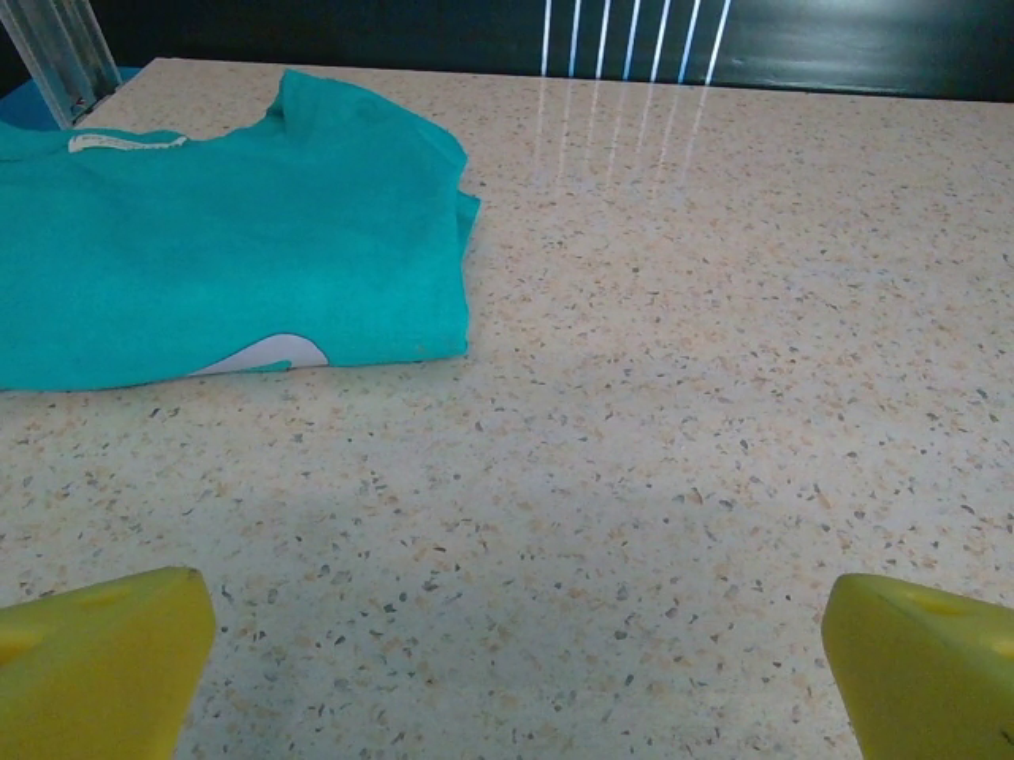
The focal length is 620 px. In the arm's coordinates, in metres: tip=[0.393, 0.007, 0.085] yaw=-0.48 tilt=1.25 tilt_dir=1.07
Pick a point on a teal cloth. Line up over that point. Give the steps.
Teal cloth: at (314, 222)
Going straight down, the gripper lands at: (500, 738)
Gap right in the image ≈ -0.069 m
Gap up in the image ≈ 0.145 m
Image right, in the arm's axes = (cos(yaw), sin(yaw)) = (cos(-0.48), sin(-0.48)) = (0.887, -0.462)
Image up, in the arm's axes = (-sin(yaw), cos(yaw)) = (0.462, 0.887)
Move = gap right × image right + gap up × image up = -0.069 × (0.887, -0.462) + 0.145 × (0.462, 0.887) = (0.006, 0.160) m
Goal = tip + move = (0.393, 0.007) + (0.006, 0.160) = (0.399, 0.167) m
Length of the move = √(0.006² + 0.160²) = 0.160 m
Lined up already (within 0.02 m)? 0.160 ≥ 0.02, so no
